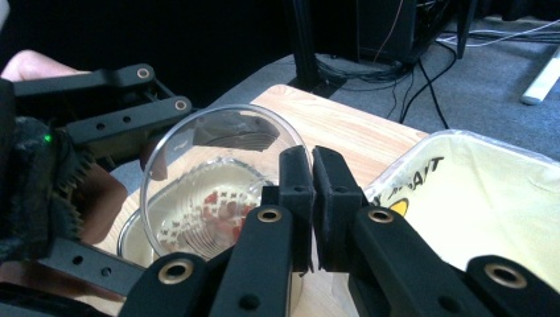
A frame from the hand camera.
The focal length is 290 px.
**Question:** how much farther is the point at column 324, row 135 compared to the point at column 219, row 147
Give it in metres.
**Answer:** About 0.333 m.

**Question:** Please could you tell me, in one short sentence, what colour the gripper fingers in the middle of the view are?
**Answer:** The gripper fingers are black.

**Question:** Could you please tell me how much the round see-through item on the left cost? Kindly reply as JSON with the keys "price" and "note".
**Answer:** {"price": null, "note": "The price can't be told from the photo."}

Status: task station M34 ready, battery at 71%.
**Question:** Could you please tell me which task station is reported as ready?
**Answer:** Task station M34

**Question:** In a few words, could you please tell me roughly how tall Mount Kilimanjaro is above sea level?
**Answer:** About 5,895 metres

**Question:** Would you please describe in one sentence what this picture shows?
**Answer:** A gripper's two fingers are in front of a wooden surface, with a round transparent item near another gripper on the left, a pale yellow bag-like item on the right, and cables on the floor behind.

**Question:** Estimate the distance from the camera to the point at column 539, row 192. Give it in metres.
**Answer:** About 0.214 m.

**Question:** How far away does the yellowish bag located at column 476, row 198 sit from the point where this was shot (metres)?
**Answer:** About 0.257 m.

